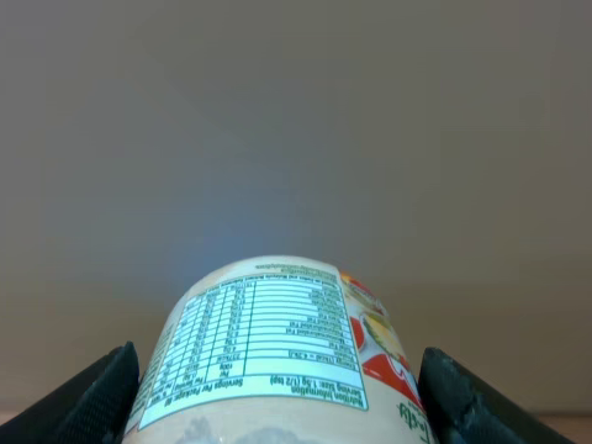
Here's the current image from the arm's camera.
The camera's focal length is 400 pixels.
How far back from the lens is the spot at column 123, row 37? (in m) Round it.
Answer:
about 0.17 metres
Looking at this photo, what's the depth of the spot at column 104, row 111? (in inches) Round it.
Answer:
about 7 inches
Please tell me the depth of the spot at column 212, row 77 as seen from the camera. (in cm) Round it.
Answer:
about 18 centimetres
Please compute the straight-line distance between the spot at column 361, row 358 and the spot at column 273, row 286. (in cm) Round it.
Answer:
about 2 centimetres
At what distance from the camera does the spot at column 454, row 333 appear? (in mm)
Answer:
about 261 millimetres
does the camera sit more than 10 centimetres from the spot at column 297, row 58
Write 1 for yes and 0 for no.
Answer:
1
